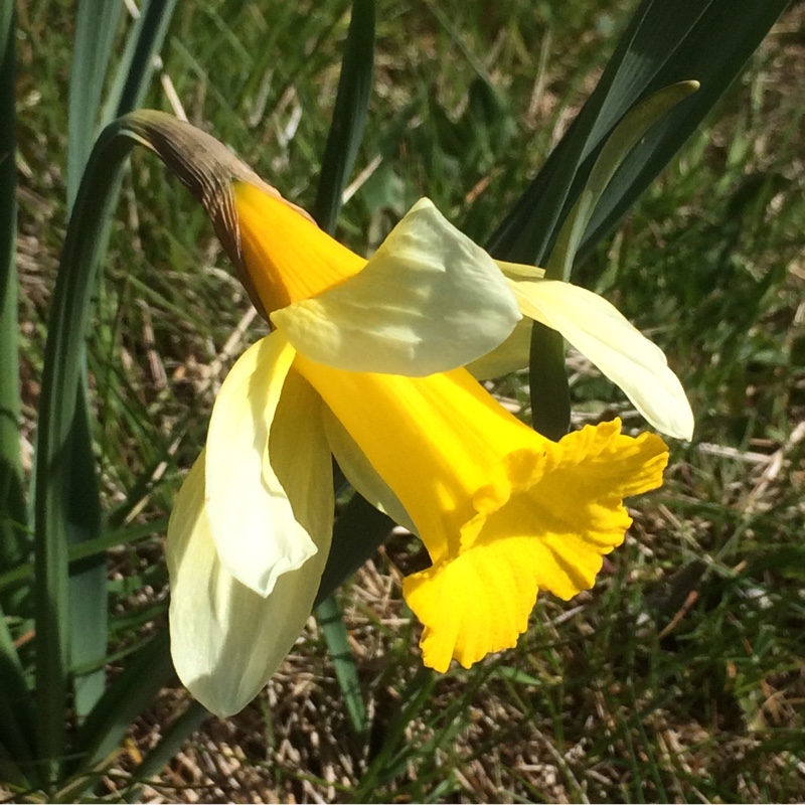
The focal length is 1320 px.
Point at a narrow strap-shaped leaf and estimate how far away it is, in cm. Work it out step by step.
Position in the image: (608, 170)
Edge pixels: (545, 275), (680, 82)
Apparent size = sqrt((680 - 545)^2 + (275 - 82)^2) = 236 px
True size ≈ 2.3 cm
Depth = focal length * true size / apparent size = 1320 * 2.3 / 236 = 12.9 cm
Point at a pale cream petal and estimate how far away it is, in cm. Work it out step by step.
Position in the image: (226, 610)
Edge pixels: (190, 471), (251, 698)
Apparent size = sqrt((251 - 190)^2 + (698 - 471)^2) = 235 px
True size ≈ 2.5 cm
Depth = focal length * true size / apparent size = 1320 * 2.5 / 235 = 14.0 cm
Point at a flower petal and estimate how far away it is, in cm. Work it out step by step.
Position in the image: (251, 472)
Edge pixels: (249, 349), (259, 593)
Apparent size = sqrt((259 - 249)^2 + (593 - 349)^2) = 244 px
True size ≈ 2.4 cm
Depth = focal length * true size / apparent size = 1320 * 2.4 / 244 = 13.0 cm
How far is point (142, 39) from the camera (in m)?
0.163
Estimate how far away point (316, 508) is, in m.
0.143
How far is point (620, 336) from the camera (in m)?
0.131
